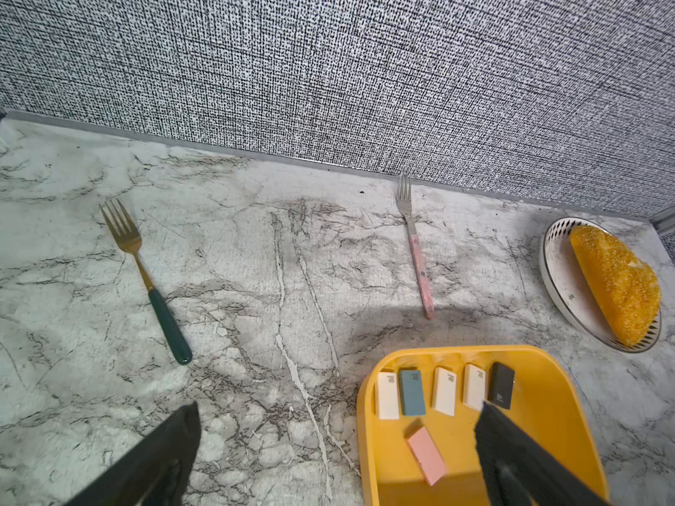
Would the dark eraser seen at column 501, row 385 be left of centre in a horizontally flipped copy of this image?
=> yes
In a left-to-right scan of the image, is the green-handled fork seen at column 121, row 224 met after or before the midpoint?
=> before
Which edge of the green-handled fork seen at column 121, row 224, right or left as the camera sees it, should a person grab to hold it at the end nearest the gripper?
=> right
The dark eraser should sit in the middle of the final image. Trimming is not allowed, only adding canvas: which side, left or right?
=> right
